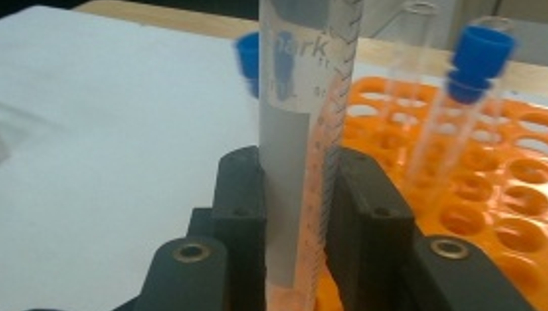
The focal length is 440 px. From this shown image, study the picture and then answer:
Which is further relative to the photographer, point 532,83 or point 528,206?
point 532,83

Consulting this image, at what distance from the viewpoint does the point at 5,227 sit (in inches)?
10.46

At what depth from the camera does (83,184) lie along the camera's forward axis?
0.965ft

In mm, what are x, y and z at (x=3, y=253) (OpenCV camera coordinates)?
(-159, 57, 248)

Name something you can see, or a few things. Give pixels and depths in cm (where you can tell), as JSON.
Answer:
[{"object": "orange rack", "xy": [530, 200], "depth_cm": 19.5}, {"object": "clear graduated tube", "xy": [310, 99]}]

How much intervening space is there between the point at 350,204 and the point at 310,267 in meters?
0.023

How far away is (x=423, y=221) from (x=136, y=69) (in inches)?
13.22

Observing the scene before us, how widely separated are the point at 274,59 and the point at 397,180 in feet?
0.505

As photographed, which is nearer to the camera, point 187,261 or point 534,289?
point 187,261

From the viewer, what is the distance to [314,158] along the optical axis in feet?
0.244

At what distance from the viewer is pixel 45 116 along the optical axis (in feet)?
1.212

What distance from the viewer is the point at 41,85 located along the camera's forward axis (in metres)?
0.414

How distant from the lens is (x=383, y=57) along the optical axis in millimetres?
467

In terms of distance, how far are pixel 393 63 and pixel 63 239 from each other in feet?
1.131

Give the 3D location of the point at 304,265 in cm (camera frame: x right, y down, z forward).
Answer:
(0.7, 2.4, 9.5)

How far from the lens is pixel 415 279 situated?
0.072 m

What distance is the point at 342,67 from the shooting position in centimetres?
6.7

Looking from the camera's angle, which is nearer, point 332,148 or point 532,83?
point 332,148
